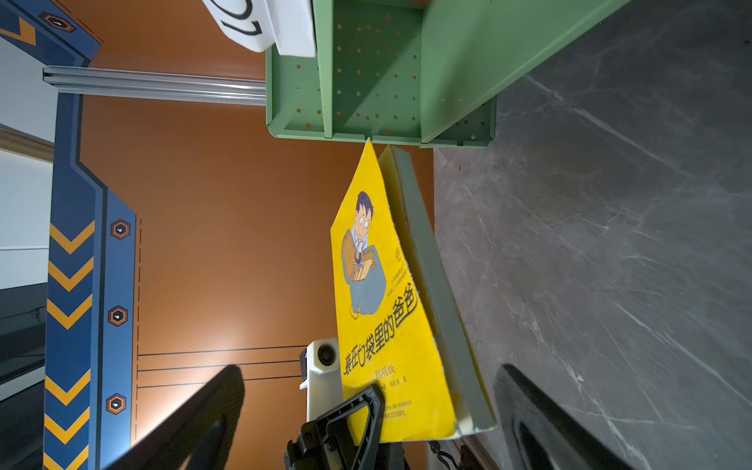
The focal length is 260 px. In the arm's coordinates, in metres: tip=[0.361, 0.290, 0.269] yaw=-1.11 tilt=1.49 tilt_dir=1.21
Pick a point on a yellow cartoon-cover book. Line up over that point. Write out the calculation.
Yellow cartoon-cover book: at (390, 356)
Going straight down, the gripper lands: right of the image
Gap right in the image ≈ -0.100 m
Gap up in the image ≈ -0.002 m
Image right, in the arm's axes = (cos(yaw), sin(yaw)) = (cos(-1.11), sin(-1.11)) = (0.445, -0.896)
Image up, in the arm's axes = (-sin(yaw), cos(yaw)) = (0.896, 0.445)
Move = gap right · image right + gap up · image up = -0.100 · (0.445, -0.896) + (-0.002) · (0.896, 0.445) = (-0.046, 0.089) m
Target = tip + move = (0.361, 0.290) + (-0.046, 0.089) = (0.315, 0.379) m
Distance to move = √((-0.046)² + 0.089²) = 0.100 m
Already lined up (within 0.02 m)? 0.100 ≥ 0.02, so no
